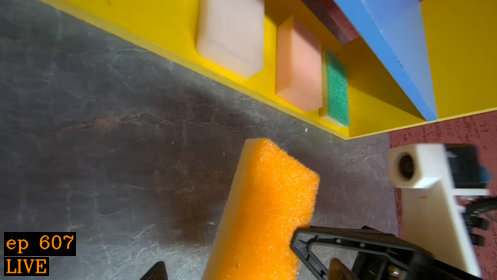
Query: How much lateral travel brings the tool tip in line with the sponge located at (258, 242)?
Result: right 0.8 centimetres
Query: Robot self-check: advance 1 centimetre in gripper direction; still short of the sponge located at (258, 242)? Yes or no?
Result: yes
